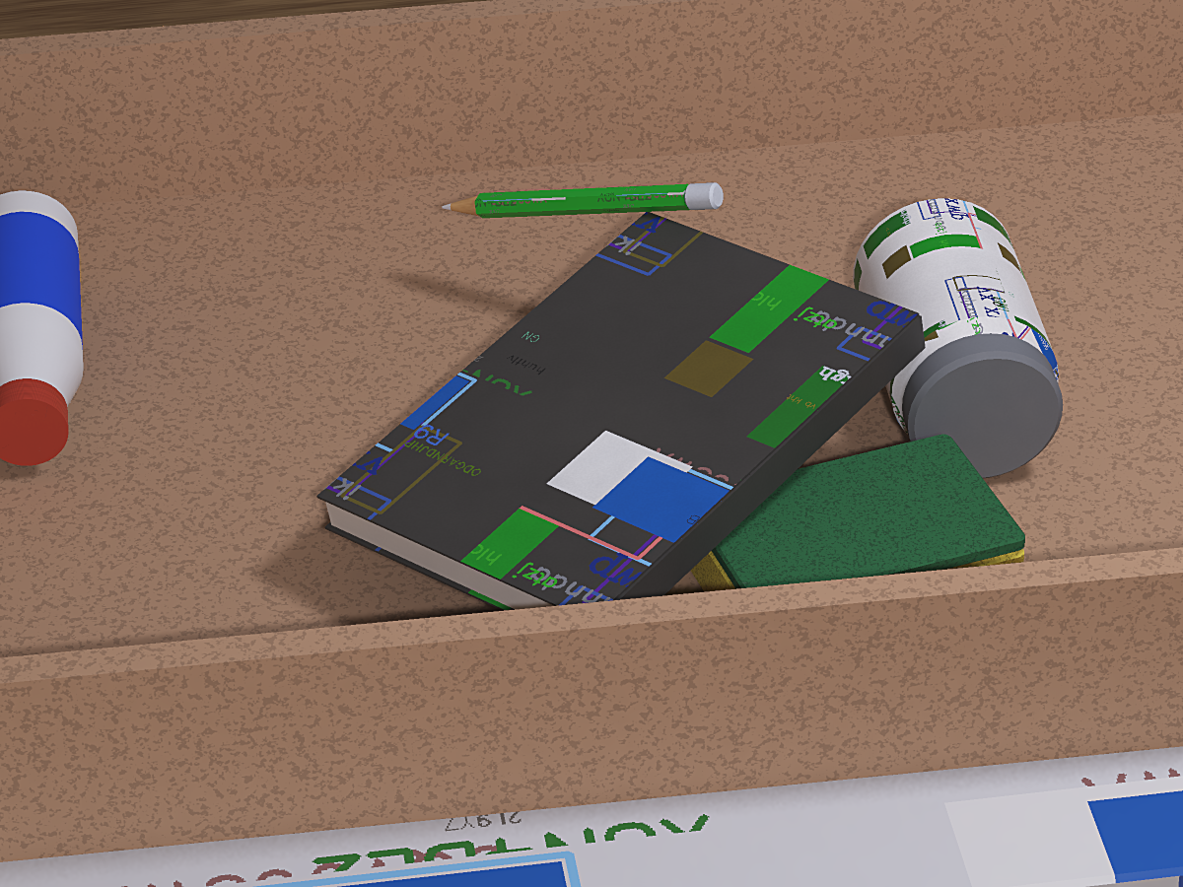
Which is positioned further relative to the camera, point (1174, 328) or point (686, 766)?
point (1174, 328)

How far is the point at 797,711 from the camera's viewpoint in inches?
51.01

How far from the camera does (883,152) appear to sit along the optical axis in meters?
1.62

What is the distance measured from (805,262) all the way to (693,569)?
0.20m

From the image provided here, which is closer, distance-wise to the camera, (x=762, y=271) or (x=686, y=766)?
(x=686, y=766)

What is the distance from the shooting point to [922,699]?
1.30 m

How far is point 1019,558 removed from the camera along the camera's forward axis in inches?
53.94

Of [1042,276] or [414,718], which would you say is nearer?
[414,718]

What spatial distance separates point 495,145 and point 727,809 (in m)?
0.40

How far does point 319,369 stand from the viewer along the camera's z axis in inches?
59.28

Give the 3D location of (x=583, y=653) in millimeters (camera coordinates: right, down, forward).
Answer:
(-3, 68, 1270)

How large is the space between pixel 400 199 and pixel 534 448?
24.4 centimetres

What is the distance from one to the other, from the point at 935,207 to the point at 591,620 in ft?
0.94

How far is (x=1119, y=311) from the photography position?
1527 mm

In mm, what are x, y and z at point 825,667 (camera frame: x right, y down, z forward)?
(76, 73, 1286)

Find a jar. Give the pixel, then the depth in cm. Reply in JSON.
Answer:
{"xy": [967, 333], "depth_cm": 141.7}

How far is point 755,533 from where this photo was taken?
4.494ft

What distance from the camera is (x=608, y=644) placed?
1.27 metres
